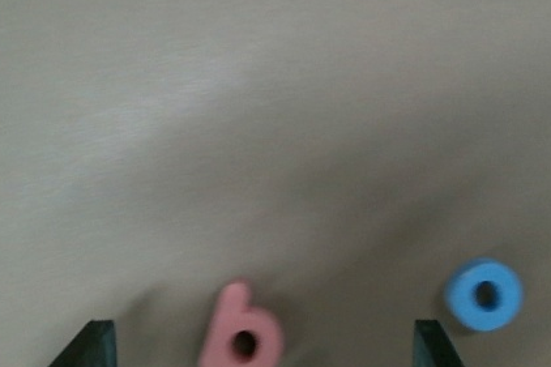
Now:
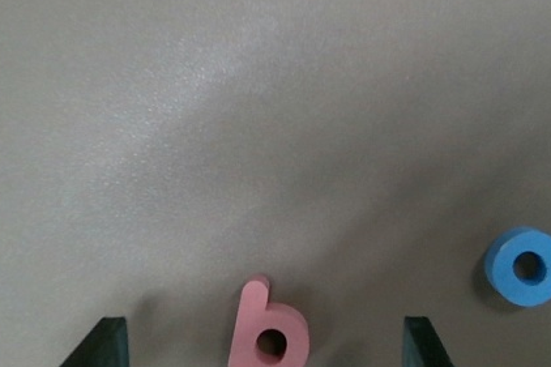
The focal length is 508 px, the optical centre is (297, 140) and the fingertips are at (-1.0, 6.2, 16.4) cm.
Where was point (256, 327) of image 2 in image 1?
[232, 327]
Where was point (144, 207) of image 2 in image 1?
[137, 203]
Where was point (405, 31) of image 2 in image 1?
[399, 68]
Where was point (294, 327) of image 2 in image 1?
[269, 330]
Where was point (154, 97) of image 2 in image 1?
[159, 100]
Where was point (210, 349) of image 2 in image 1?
[184, 345]
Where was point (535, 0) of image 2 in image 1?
[517, 55]
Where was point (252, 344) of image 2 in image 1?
[226, 342]
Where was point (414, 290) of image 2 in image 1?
[382, 308]
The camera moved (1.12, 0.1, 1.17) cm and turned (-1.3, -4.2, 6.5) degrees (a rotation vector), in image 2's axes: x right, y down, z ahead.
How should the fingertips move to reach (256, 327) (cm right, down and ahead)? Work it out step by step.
In image 1: (232, 327)
Lens distortion: small
Without the rotation = (232, 327) rotated by (1.3, 4.2, -6.5) degrees = (290, 317)
Shift in x = 290 − 256 = 34 px
Pixels from centre = 290 − 297 = -7 px
Depth = (focal length × move right − pixels from centre × move ahead) / shift = (508 × 1.12 − (-7) × 1.17) / 34 = (568.96 − (-8.19)) / 34 = 577.15 / 34 = 17.0 cm
Right of the camera = (x − centre x) × depth / focal length = (256 − 297) × 17.0 / 508 = -1.4 cm
Down from the camera = (y − centre y) × depth / focal length = (327 − 140) × 17.0 / 508 = 6.3 cm
From the fingertips = (right, down, depth) − fingertips = (-1.4, 6.3, 17.0) − (-1.0, 6.2, 16.4) = (-0.4, 0.1, 0.6) cm
Between the fingers? maybe
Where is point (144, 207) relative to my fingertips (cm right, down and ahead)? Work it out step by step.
In image 1: (137, 203)
Lens distortion: small
Without the rotation = (137, 203) rotated by (1.3, 4.2, -6.5) degrees = (185, 205)
Shift in x = 185 − 144 = 41 px
Pixels from centre = 185 − 297 = -112 px
Depth = (focal length × move right − pixels from centre × move ahead) / shift = (508 × 1.12 − (-112) × 1.17) / 41 = (568.96 − (-131.04)) / 41 = 700 / 41 = 17.1 cm
Right of the camera = (x − centre x) × depth / focal length = (144 − 297) × 17.1 / 508 = -5.2 cm
Down from the camera = (y − centre y) × depth / focal length = (207 − 140) × 17.1 / 508 = 2.3 cm
From the fingertips = (right, down, depth) − fingertips = (-5.2, 2.3, 17.1) − (-1.0, 6.2, 16.4) = (-4.2, -3.9, 0.7) cm
Between the fingers? no
